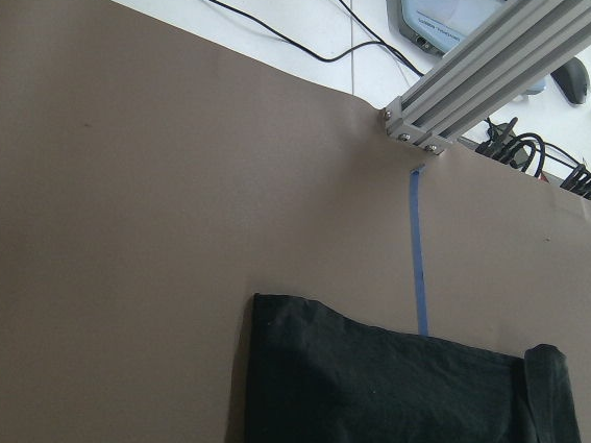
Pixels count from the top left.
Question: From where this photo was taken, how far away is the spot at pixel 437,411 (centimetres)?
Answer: 36.3 centimetres.

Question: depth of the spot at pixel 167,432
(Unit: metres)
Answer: 0.270 metres.

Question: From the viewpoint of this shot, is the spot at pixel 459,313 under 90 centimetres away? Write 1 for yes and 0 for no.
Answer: 1

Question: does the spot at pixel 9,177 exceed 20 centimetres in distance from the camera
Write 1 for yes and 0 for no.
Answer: 1

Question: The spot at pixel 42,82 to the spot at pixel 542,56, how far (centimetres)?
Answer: 35.5 centimetres.

